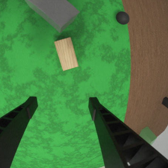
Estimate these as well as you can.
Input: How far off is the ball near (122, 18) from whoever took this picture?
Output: approx. 19.3 centimetres
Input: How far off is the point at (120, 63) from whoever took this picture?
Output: approx. 28.0 centimetres
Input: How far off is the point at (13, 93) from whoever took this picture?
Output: approx. 22.5 centimetres
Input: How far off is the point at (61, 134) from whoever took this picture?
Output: approx. 33.7 centimetres
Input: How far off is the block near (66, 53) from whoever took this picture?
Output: approx. 19.5 centimetres
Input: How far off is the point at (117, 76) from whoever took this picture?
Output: approx. 29.5 centimetres
